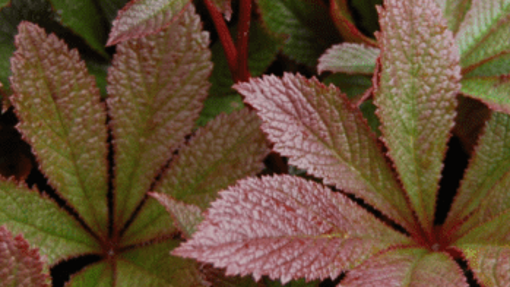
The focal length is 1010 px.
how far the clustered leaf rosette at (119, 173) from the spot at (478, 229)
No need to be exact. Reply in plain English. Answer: About 0.30 metres apart.
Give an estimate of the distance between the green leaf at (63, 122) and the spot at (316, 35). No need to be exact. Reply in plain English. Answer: Somewhere around 0.25 metres.
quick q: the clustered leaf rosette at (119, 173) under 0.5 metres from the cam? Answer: No
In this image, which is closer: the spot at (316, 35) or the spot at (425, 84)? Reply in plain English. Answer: I'd say the spot at (425, 84).
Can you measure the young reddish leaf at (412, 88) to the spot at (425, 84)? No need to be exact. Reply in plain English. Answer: Estimated: 0.01 metres.
